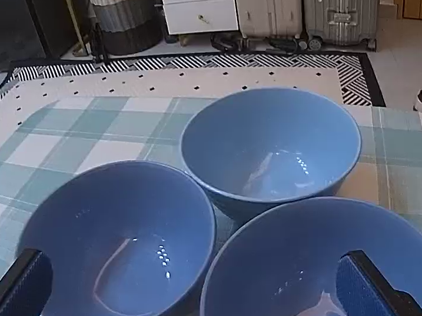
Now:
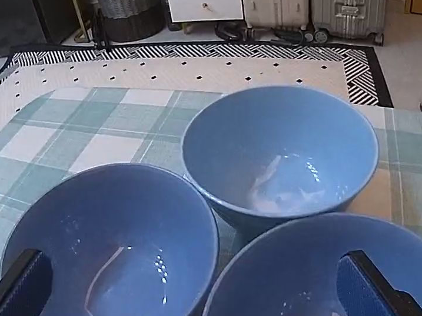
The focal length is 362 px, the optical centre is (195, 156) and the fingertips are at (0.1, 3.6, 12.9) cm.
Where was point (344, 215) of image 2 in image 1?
[330, 198]
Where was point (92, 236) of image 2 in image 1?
[98, 230]
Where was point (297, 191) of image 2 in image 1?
[290, 184]
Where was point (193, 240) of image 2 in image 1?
[192, 228]
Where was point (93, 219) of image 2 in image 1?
[100, 214]
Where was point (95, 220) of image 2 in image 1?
[101, 215]
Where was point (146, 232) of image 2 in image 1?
[149, 224]
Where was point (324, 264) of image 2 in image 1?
[315, 247]
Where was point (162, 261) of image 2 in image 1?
[164, 249]
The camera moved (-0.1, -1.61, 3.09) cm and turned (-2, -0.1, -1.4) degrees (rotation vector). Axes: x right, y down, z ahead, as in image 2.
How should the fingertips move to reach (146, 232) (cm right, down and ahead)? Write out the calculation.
In image 1: (149, 224)
Lens distortion: small
Without the rotation = (149, 224) rotated by (2, 0.1, 1.4) degrees = (148, 210)
Parallax in y = 210 - 232 = -22 px
Pixels from centre = 210 - 156 = 54 px
Depth = (focal length * move down - pixels from centre * move ahead) / parallax = (362 * (-1.61) - 54 * 3.09) / (-22) = (-582.82 - 166.86) / (-22) = -749.68 / (-22) = 34.1 cm
Right of the camera: about -4.7 cm
Down from the camera: about 7.3 cm
From the fingertips = (right, down, depth) - fingertips = (-4.7, 7.3, 34.1) - (0.1, 3.6, 12.9) = (-4.8, 3.7, 21.2) cm
Would the fingertips close on that exact spot? no
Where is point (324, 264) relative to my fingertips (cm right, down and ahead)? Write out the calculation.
In image 1: (315, 247)
Lens distortion: too large to triangulate
Depth: about 25.8 cm
Right of the camera: about 9.9 cm
Down from the camera: about 8.3 cm
From the fingertips = (right, down, depth) - fingertips = (9.9, 8.3, 25.8) - (0.1, 3.6, 12.9) = (9.8, 4.7, 12.9) cm
Would the fingertips close on that exact spot? no
